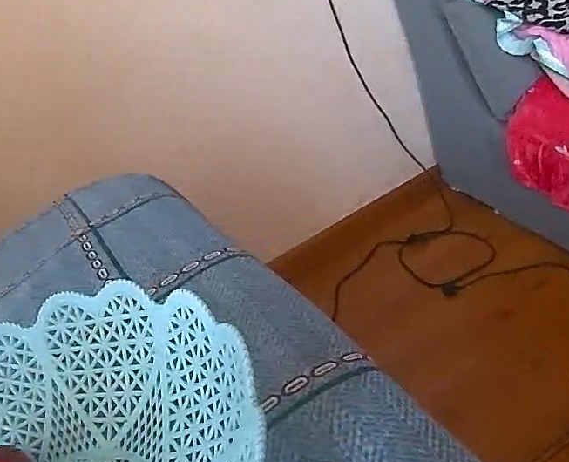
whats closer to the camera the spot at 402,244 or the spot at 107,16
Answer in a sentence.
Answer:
Of the spot at 402,244 and the spot at 107,16, nearest the camera position is the spot at 107,16.
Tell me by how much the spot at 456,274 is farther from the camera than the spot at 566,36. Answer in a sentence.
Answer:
The difference in camera distance, the spot at 456,274 minus the spot at 566,36, is 0.32 meters.
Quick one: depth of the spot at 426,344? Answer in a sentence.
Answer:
The spot at 426,344 sits 1.18 meters from the camera.
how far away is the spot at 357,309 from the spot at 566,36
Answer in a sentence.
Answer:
As the crow flies, the spot at 566,36 to the spot at 357,309 is 0.85 meters.
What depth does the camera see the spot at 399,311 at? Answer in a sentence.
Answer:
The camera depth at the spot at 399,311 is 1.29 meters.
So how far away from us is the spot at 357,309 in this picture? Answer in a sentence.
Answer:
The picture puts the spot at 357,309 at a depth of 1.33 meters.
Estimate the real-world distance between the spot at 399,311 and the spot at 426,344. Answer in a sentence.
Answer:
The spot at 399,311 and the spot at 426,344 are 0.13 meters apart.
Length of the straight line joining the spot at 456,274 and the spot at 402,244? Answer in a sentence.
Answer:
The actual distance between the spot at 456,274 and the spot at 402,244 is close to 0.21 meters.
